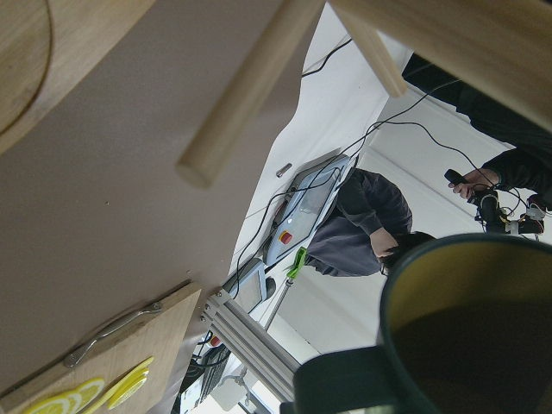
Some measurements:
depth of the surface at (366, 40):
15.8 cm
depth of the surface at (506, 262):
13.8 cm
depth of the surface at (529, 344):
14.7 cm
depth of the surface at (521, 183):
125.0 cm
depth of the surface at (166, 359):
60.0 cm
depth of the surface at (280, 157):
76.4 cm
